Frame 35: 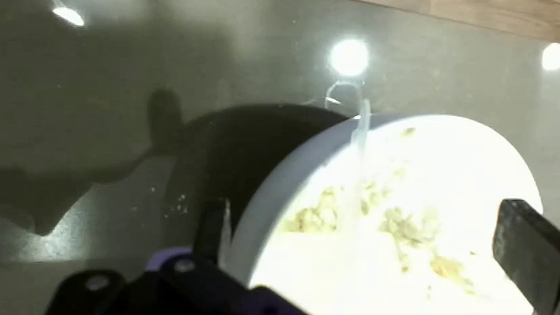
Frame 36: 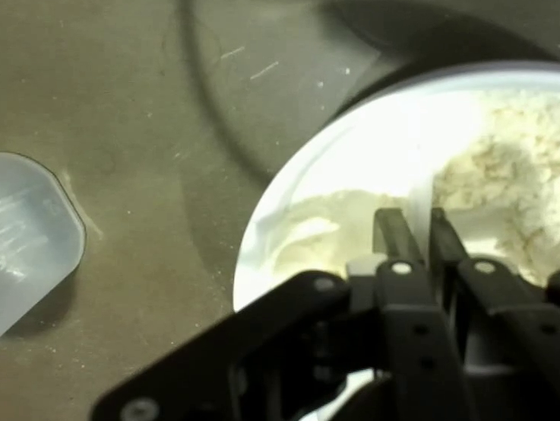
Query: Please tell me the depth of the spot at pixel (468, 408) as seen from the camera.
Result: About 7.6 cm.
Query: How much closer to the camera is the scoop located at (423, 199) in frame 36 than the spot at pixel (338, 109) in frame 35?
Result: 9.2 cm.
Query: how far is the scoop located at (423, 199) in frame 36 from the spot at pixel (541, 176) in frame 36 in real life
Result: About 3.8 cm.
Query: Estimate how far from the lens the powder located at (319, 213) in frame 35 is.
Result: About 20.6 cm.
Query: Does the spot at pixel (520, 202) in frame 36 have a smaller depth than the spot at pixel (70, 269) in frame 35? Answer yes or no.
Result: Yes.
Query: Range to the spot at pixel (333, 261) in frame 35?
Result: About 21.6 cm.
